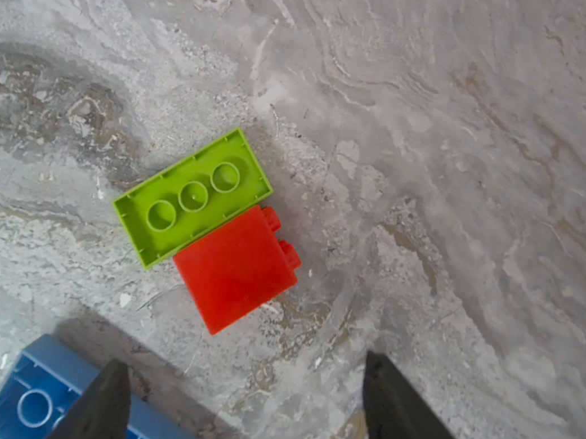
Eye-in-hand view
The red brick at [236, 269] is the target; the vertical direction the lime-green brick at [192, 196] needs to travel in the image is down.
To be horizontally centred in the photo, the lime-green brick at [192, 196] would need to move right.
